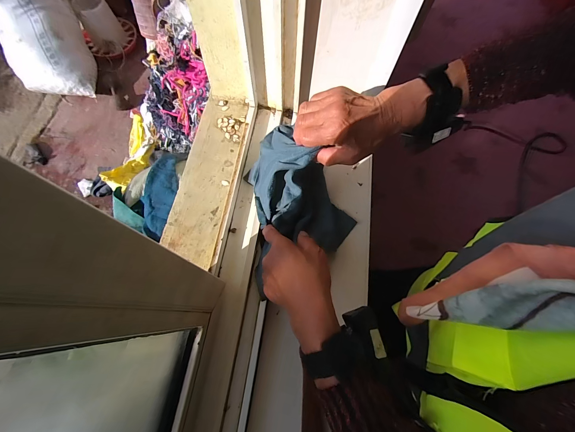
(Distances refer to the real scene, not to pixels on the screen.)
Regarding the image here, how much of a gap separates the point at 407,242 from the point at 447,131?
435mm

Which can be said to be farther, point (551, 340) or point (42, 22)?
point (42, 22)

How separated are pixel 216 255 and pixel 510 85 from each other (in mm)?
400

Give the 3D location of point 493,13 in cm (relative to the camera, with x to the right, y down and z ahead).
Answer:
(84.6, -83.2, 106.7)

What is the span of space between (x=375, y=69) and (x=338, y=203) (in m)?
0.203

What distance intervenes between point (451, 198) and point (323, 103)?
594 mm

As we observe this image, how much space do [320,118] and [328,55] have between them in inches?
5.23

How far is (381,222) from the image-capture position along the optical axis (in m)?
0.744

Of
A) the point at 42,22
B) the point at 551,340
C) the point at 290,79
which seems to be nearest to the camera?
the point at 551,340

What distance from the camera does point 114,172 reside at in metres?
1.138

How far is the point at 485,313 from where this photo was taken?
21.3 cm

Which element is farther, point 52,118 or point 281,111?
point 52,118

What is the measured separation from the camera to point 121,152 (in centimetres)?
162.0

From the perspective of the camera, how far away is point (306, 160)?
0.333m

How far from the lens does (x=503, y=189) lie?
2.406ft

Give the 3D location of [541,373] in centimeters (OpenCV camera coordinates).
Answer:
(19.1, 11.9, 19.5)

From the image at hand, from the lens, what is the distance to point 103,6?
67.39 inches

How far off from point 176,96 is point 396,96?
0.982 meters

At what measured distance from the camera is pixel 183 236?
1.388ft

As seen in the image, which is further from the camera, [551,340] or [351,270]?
[351,270]

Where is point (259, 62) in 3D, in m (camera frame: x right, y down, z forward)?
(-0.043, -0.235, 0.399)

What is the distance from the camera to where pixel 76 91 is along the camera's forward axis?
5.334 feet

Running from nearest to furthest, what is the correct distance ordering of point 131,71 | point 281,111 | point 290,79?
point 290,79 → point 281,111 → point 131,71
